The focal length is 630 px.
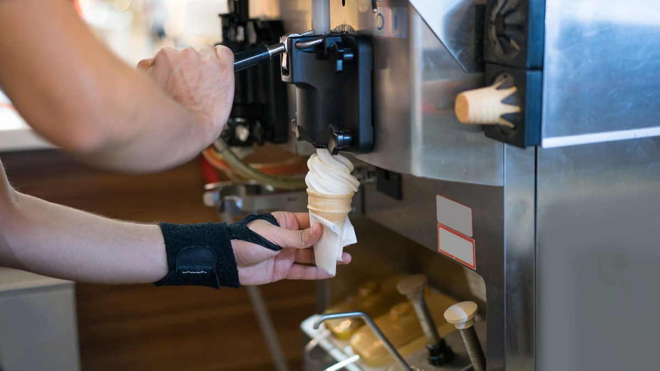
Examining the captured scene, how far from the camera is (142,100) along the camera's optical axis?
53cm

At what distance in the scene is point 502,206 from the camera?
653 millimetres

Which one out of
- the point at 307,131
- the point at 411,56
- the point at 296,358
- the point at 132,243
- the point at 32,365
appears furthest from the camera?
the point at 296,358

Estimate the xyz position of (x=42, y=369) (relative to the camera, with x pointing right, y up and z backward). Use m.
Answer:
(-0.63, -0.40, -1.38)

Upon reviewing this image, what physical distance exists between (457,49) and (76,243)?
572 millimetres

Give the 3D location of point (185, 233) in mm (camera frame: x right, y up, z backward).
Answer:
(-200, -67, -877)

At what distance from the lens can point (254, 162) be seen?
1.86 metres

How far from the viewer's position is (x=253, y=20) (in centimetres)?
97

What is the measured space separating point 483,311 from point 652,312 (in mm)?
305

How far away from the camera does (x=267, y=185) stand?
1.24m

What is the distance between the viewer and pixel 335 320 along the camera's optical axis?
3.82 feet

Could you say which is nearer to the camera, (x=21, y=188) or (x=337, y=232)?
(x=337, y=232)

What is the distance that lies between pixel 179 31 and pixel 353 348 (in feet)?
3.62

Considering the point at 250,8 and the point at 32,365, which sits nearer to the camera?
the point at 250,8

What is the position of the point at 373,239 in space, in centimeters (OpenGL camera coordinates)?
(8, -10, -118)

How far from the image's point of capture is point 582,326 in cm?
70

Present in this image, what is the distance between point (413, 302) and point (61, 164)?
6.04 ft

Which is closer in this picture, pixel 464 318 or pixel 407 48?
pixel 407 48

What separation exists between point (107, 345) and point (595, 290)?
199 cm

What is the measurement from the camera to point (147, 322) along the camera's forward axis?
92.7 inches

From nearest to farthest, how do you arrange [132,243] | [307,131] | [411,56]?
[411,56], [307,131], [132,243]

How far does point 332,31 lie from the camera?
729 mm

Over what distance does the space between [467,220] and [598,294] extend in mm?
168
